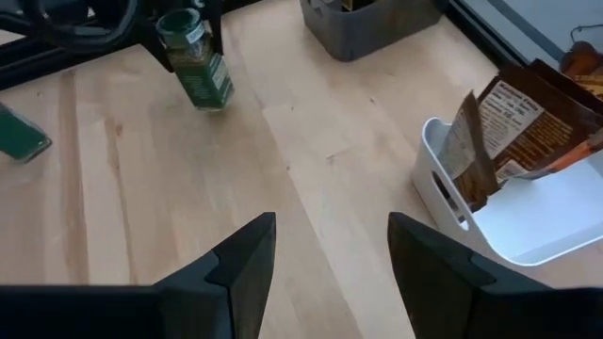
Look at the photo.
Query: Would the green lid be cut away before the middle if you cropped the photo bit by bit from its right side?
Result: no
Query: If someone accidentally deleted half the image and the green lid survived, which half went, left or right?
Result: right
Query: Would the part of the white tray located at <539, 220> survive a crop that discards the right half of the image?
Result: no
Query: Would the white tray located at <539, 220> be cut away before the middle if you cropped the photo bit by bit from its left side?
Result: no
